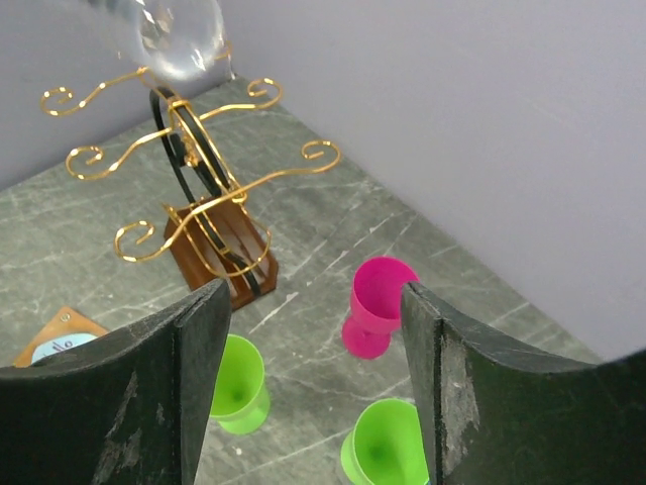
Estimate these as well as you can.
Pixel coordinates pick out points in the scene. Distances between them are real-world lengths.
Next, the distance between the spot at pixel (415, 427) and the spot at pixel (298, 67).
64.8 centimetres.

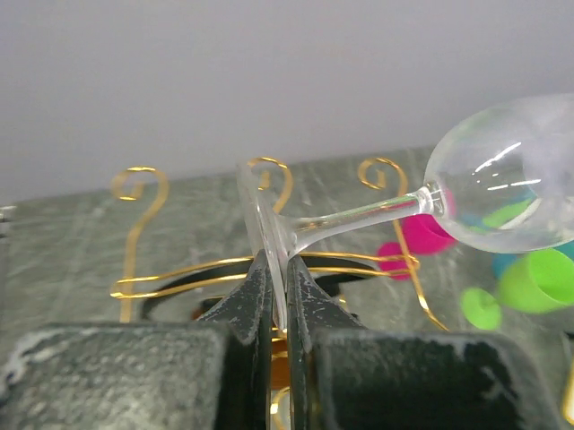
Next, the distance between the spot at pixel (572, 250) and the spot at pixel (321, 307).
59.6 centimetres.

